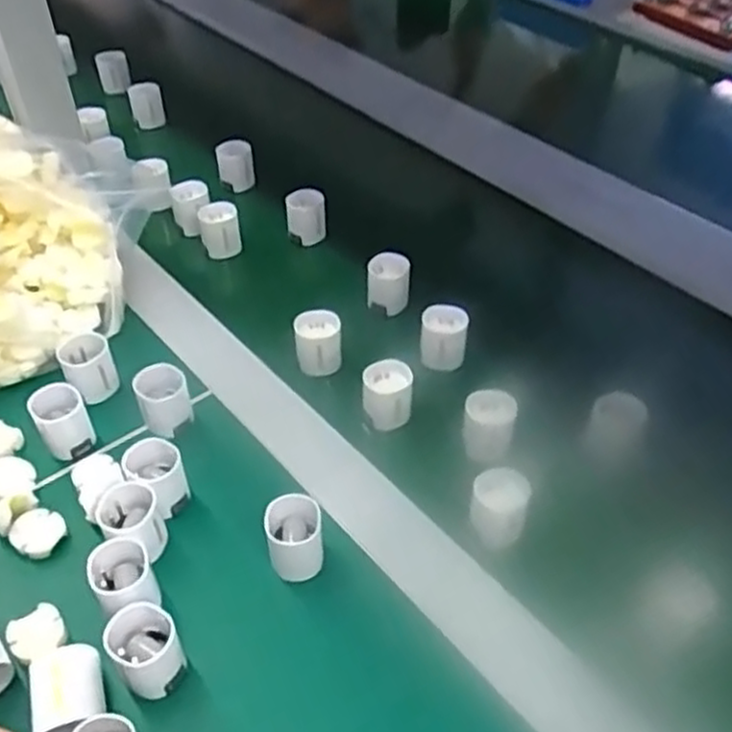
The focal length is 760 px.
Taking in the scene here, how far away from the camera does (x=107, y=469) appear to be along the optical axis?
0.43 metres

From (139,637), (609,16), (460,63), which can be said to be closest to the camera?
(139,637)

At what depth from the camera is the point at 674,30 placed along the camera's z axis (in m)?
0.96

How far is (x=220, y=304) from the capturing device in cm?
65.9

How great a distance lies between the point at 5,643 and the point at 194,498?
0.12 meters

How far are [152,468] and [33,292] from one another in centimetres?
17.7

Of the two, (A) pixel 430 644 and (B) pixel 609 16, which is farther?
(B) pixel 609 16

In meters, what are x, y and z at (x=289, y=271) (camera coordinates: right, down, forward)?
(-0.065, -0.080, 0.648)

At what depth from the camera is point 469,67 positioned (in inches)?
62.03

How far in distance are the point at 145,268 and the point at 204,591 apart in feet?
0.90

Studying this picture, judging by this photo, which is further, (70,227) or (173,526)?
(70,227)

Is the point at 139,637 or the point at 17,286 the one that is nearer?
the point at 139,637

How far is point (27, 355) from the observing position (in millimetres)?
491

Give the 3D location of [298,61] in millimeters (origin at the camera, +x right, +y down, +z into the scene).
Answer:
(-98, -439, 1101)

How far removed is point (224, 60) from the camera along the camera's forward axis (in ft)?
3.18

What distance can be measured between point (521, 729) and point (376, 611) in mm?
89

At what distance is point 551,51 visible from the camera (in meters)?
1.65

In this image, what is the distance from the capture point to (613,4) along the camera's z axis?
3.293 ft

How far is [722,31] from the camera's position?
36.67 inches

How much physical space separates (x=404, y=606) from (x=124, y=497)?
0.517 feet

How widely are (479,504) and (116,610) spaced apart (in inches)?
7.59

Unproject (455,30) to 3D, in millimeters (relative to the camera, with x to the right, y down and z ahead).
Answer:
(177, -662, 1504)

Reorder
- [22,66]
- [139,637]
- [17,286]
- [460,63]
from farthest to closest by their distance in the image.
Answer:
[460,63] → [22,66] → [17,286] → [139,637]
